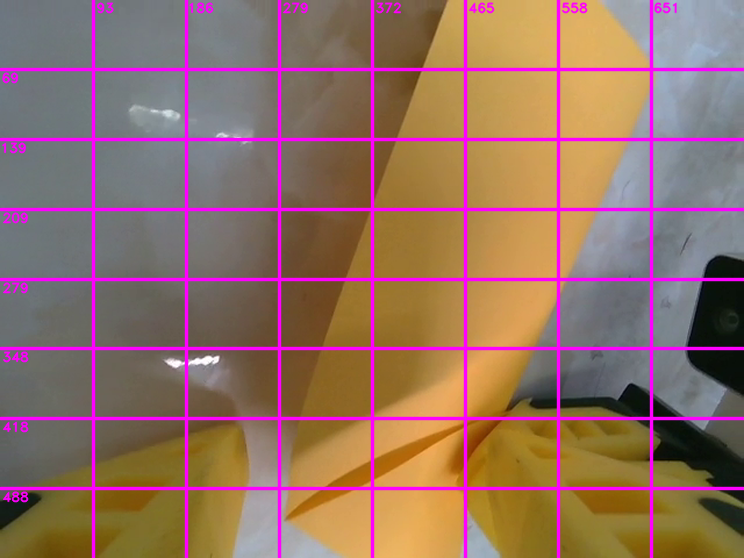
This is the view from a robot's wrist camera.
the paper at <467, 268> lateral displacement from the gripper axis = right: 2 cm
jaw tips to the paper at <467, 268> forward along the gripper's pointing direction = 3 cm
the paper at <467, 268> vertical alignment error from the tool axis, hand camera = up: 3 cm
